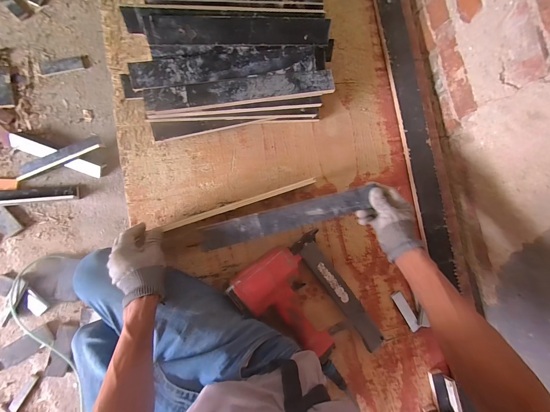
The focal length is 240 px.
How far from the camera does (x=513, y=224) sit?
0.550m

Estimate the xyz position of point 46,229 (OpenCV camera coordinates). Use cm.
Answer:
(-103.6, 10.7, 108.9)

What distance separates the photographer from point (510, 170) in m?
0.536

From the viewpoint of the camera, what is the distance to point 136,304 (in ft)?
1.235

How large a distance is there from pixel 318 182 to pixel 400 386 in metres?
0.550

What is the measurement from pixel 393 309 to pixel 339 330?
0.164 m

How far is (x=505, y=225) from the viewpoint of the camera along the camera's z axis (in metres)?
0.571

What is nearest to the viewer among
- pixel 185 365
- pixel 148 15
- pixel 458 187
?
pixel 185 365

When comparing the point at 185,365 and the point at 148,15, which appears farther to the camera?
the point at 148,15

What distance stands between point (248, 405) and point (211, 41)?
66.1 centimetres

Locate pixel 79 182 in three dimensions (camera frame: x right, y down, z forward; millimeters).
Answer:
(-913, -109, 1124)

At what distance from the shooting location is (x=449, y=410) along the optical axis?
58.9 cm

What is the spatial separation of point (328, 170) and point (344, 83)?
0.245 meters

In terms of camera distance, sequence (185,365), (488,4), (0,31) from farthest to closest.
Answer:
1. (0,31)
2. (488,4)
3. (185,365)

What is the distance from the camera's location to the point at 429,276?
1.313ft

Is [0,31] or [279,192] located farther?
[0,31]

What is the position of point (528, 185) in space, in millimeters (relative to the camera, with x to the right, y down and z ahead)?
(536, -43, 510)

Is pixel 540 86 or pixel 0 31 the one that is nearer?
pixel 540 86

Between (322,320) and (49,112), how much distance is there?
1496mm

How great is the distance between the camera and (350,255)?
0.598 meters

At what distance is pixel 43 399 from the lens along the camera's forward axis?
104.0 centimetres

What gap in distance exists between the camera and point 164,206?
541 millimetres

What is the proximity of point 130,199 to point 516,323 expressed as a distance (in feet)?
3.155
